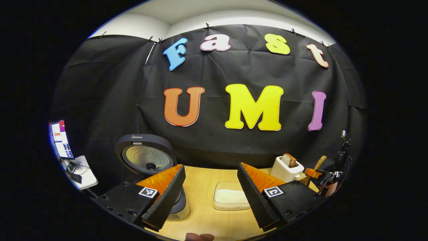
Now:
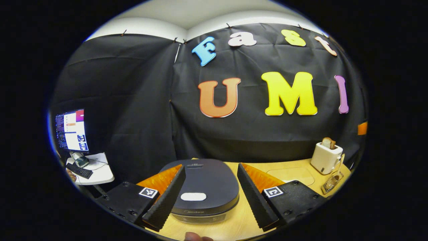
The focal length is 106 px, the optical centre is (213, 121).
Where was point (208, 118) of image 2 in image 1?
[171, 126]
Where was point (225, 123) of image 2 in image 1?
[187, 132]
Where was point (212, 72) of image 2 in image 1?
[179, 78]
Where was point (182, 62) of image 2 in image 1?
[152, 64]
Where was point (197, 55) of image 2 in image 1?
[168, 57]
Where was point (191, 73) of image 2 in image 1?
[159, 77]
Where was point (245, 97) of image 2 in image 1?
[206, 108]
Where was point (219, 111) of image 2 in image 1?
[181, 120]
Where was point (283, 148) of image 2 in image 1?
[241, 159]
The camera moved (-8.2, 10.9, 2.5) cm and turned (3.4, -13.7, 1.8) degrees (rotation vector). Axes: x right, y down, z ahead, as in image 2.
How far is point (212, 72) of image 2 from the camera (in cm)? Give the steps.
Same point in image 1: (179, 78)
Lens distortion: too large to triangulate
Depth ≈ 70.1 cm
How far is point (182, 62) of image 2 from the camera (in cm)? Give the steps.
Same point in image 1: (152, 64)
Lens distortion: too large to triangulate
Depth ≈ 82.6 cm
